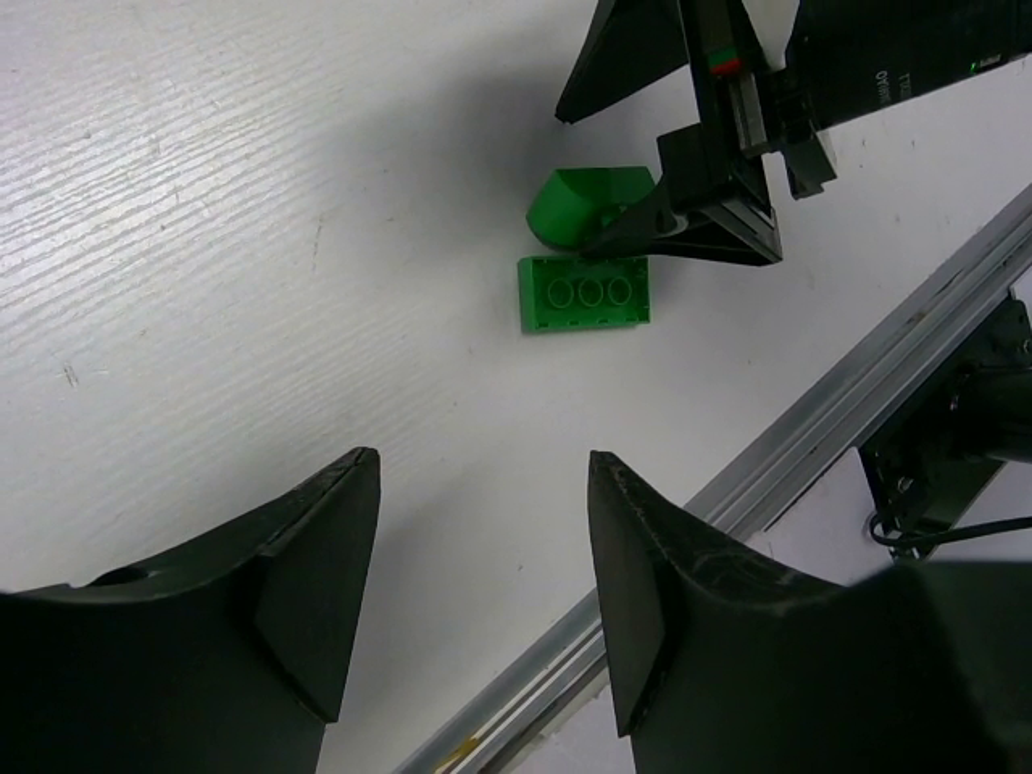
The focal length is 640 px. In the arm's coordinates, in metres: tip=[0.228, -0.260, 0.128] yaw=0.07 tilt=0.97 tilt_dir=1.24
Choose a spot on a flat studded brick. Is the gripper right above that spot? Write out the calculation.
Flat studded brick: pixel (584, 294)
Going straight down, the gripper lands at: (351, 431)
Error right in the image ≈ 0.101 m
Error up in the image ≈ 0.058 m
Image right, in the arm's axes = (cos(yaw), sin(yaw)) = (cos(0.07), sin(0.07)) = (0.998, 0.070)
Image up, in the arm's axes = (-sin(yaw), cos(yaw)) = (-0.070, 0.998)
Move = error right × image right + error up × image up = 0.101 × (0.998, 0.070) + 0.058 × (-0.070, 0.998) = (0.097, 0.065) m
New position = tip + move = (0.228, -0.260) + (0.097, 0.065) = (0.325, -0.195) m
Length of the move = √(0.097² + 0.065²) = 0.117 m
Lined up (within 0.02 m)? 0.117 ≥ 0.02, so no
